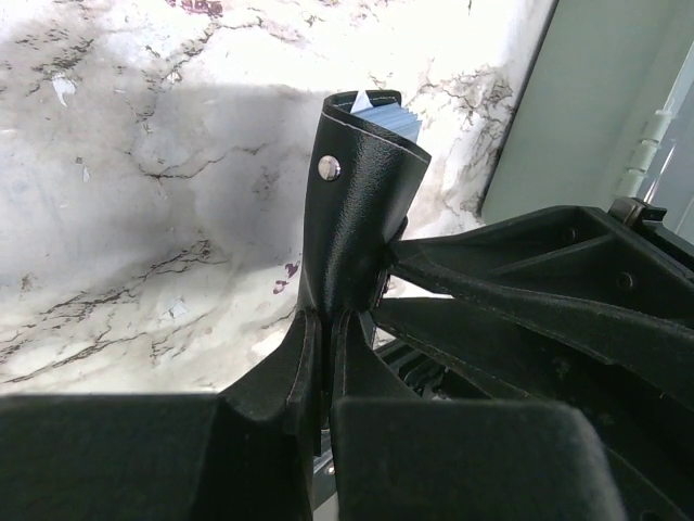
- How far into the scene is the spot at pixel column 497, row 234, counting from the camera in centimeters? Number only.
= 16.5
- How far into the scene is the spot at pixel column 222, row 344, counting from the camera in centimeters? Number only.
= 21.7
- How far into the scene is the spot at pixel column 659, row 499, counting from the camera in centimeters? Number only.
= 12.0
- How far into the scene is the spot at pixel column 360, row 237, counting from the camera in centimeters? Number only.
= 12.4
- How far into the scene is the spot at pixel column 223, row 358, counting from the camera in centimeters? Number only.
= 22.2
- How far into the scene is the spot at pixel column 104, row 161, counting from the camera in centimeters? Number only.
= 14.2
- Between the spot at pixel column 558, row 473 and the spot at pixel column 497, row 234, what's the distance in centimeters? Number only.
= 14.3
